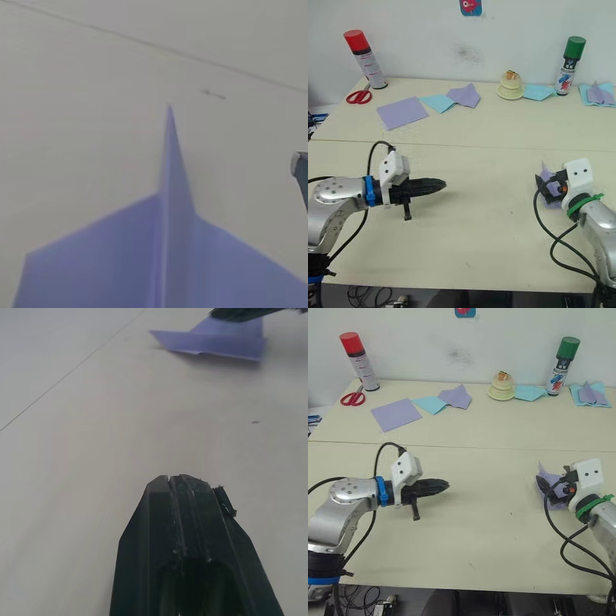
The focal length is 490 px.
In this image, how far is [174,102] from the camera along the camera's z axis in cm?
23.8

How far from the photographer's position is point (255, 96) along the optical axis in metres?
0.249

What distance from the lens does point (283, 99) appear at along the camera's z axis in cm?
25.0

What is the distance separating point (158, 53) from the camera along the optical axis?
0.261 m

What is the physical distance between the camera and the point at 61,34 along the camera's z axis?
261 millimetres

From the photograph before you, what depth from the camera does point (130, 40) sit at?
0.266 metres

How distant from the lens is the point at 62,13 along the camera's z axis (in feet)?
0.898

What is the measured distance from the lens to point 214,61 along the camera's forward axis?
0.862ft
